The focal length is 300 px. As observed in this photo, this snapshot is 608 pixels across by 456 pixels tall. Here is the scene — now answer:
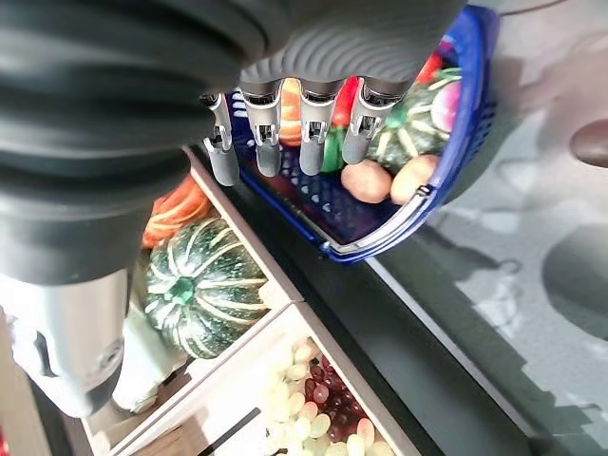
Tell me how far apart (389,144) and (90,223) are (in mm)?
525

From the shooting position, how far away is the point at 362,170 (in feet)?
1.672

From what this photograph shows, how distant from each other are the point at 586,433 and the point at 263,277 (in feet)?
2.519

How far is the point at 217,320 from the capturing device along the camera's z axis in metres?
0.430

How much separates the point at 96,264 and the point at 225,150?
11.0 cm

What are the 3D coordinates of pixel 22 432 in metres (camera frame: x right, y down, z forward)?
(-0.382, 0.276, 0.429)

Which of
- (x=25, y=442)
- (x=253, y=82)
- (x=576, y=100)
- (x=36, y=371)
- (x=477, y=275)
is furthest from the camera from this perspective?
(x=477, y=275)

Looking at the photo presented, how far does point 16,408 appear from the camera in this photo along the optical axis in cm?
44.4

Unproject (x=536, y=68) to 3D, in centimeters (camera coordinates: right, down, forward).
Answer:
(43.4, -30.1, 52.5)

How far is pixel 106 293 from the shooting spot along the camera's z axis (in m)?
0.062

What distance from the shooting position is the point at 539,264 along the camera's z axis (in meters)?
0.603

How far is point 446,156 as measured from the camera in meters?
0.305

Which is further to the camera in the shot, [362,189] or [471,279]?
[471,279]

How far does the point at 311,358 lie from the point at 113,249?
0.434m

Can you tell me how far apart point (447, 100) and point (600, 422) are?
28.25 inches

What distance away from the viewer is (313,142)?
0.539ft

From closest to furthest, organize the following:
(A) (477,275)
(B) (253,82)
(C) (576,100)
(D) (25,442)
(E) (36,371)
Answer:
(E) (36,371) < (B) (253,82) < (D) (25,442) < (C) (576,100) < (A) (477,275)

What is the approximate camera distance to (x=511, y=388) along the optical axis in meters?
0.693

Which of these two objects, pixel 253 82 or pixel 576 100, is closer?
pixel 253 82

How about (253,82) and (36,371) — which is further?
(253,82)

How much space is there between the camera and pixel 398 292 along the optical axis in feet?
2.626

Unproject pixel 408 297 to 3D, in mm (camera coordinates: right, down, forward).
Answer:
(312, 148, 788)

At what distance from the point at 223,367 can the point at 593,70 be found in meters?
0.735
